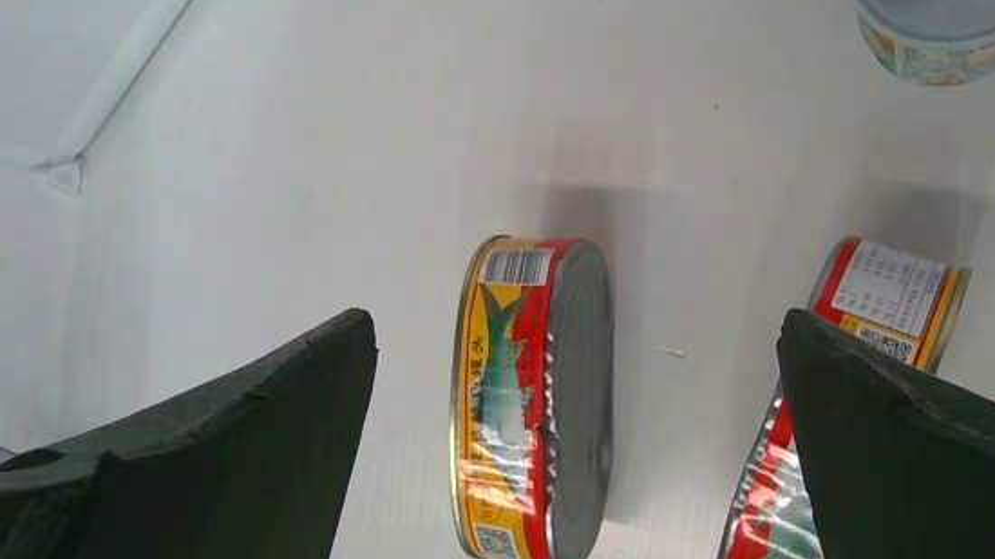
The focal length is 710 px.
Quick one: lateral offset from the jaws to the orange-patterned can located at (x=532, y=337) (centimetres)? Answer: Left by 1.8cm
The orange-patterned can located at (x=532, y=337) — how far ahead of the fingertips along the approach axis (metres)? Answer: 0.066m
